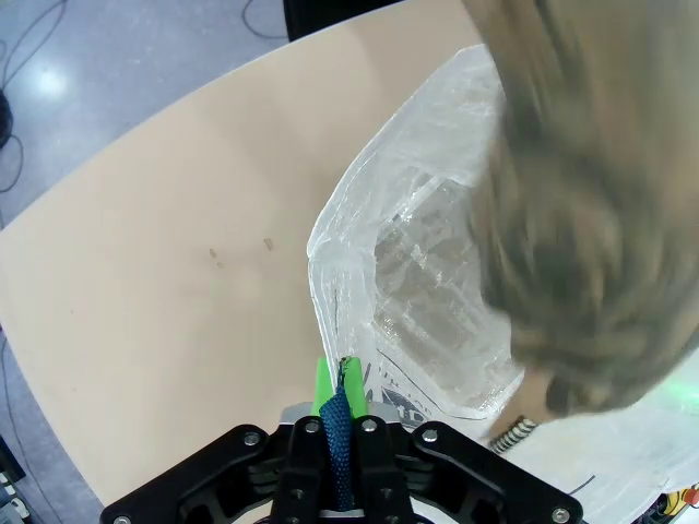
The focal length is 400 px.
the spot at pixel 309,372 camera depth:
40.0 centimeters.
the spot at pixel 319,120 camera depth:
39.6 centimeters.
the spot at pixel 441,449 camera depth:
9.3 centimeters.
the spot at pixel 60,43 camera depth:
122.7 centimeters.
the spot at pixel 441,447 camera depth:
9.4 centimeters.
